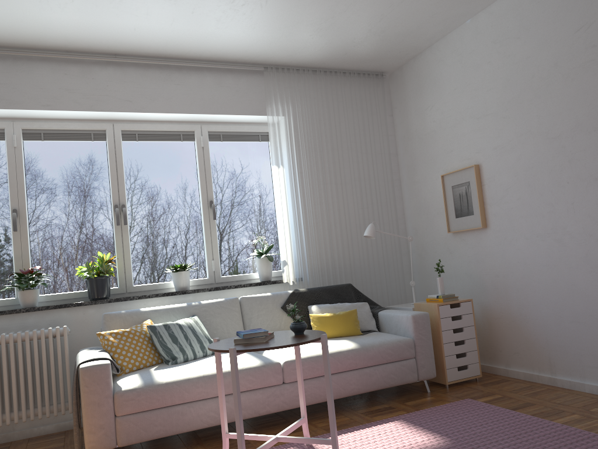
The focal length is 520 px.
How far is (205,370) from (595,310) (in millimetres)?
2557

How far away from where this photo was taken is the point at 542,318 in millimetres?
3785

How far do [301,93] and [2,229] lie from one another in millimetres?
2795

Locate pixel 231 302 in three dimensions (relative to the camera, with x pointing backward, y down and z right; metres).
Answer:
(-4.13, 0.55, -0.54)

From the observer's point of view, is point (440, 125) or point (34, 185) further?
point (440, 125)

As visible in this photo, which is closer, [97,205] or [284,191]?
[97,205]

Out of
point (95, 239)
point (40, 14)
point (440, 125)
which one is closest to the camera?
point (40, 14)

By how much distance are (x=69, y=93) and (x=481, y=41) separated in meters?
3.32

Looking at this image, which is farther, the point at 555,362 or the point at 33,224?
the point at 33,224

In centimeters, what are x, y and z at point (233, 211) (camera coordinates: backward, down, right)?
(-482, -20, -61)

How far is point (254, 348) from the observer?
94.8 inches

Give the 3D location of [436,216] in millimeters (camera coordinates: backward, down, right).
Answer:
(-4808, -163, 1277)

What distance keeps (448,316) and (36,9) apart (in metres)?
3.64

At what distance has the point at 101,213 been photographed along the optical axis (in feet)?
14.3

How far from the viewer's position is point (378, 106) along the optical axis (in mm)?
5160

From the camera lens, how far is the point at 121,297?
4088 mm

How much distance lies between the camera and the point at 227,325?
4024 millimetres

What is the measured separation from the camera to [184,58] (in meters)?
4.45

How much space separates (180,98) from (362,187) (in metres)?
1.87

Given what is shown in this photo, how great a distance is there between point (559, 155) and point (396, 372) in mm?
1890

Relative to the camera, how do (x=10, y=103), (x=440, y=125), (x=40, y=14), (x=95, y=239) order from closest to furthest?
(x=40, y=14) < (x=10, y=103) < (x=95, y=239) < (x=440, y=125)

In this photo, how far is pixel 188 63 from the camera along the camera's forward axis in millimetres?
4452

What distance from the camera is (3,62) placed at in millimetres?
3958
